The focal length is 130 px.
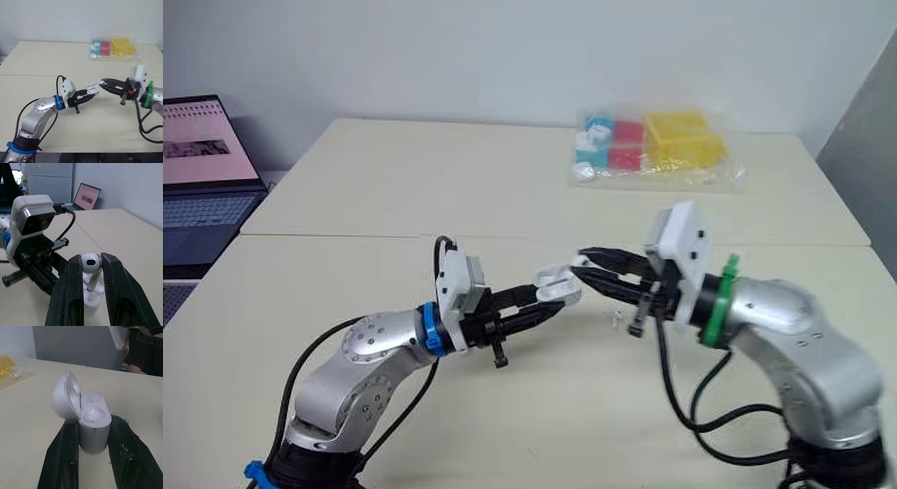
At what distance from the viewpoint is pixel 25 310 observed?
9.57 inches

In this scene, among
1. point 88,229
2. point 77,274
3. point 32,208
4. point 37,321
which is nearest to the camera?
point 77,274

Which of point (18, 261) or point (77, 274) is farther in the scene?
point (18, 261)

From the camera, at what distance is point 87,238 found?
494 millimetres

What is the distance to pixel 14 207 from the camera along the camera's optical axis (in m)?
0.148

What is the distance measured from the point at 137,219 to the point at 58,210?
0.633 metres

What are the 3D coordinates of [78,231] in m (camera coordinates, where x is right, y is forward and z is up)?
(-0.014, 0.524, 0.050)

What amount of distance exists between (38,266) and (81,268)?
0.321 feet

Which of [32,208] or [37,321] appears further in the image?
[37,321]

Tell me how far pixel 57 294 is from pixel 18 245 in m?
0.138

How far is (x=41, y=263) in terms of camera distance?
7.29 inches

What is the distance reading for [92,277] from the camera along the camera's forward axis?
129mm

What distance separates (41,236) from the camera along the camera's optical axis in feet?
0.627

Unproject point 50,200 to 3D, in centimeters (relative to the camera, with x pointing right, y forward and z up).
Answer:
(-3.8, 16.3, 5.4)

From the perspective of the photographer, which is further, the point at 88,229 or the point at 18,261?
the point at 88,229

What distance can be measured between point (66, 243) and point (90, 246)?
0.779ft

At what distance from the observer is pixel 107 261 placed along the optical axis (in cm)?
8.4

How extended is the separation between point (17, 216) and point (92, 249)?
0.315 m

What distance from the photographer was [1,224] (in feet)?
0.696

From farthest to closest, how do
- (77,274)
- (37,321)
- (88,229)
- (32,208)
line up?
(88,229)
(37,321)
(32,208)
(77,274)

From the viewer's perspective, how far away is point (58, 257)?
19.8cm

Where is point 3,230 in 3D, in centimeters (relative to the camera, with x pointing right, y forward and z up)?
(-12.2, 20.7, 2.2)
